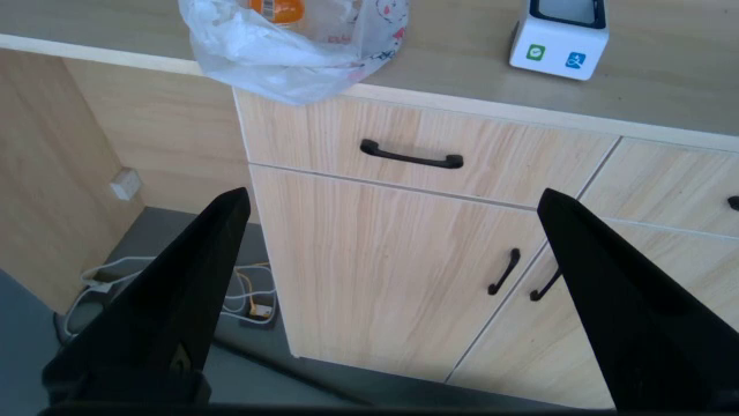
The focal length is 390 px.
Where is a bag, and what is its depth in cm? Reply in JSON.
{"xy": [296, 67], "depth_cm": 35.7}
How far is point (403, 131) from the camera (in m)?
0.448
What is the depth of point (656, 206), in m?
0.475
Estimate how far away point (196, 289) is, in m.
0.089
